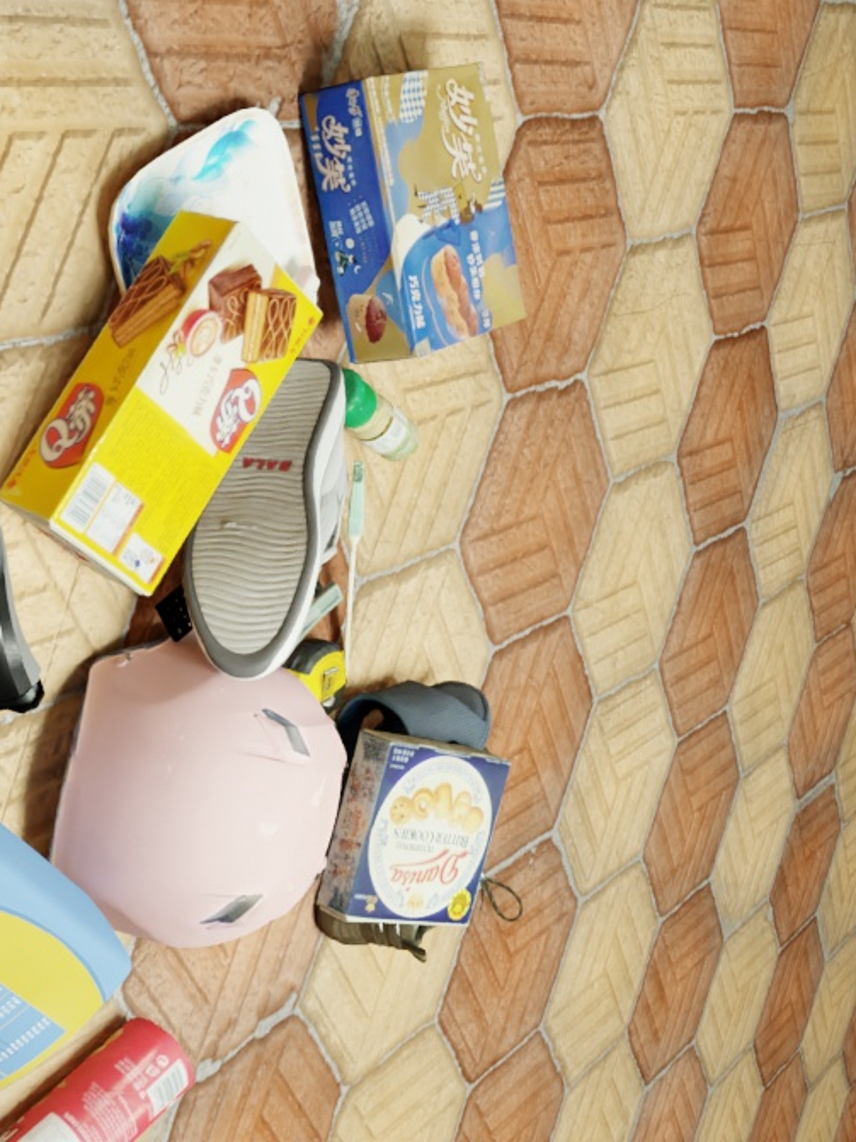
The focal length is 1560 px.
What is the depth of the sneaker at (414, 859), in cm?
138.2
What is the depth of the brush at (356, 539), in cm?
125.0
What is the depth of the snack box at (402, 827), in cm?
125.4
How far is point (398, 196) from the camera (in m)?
1.155
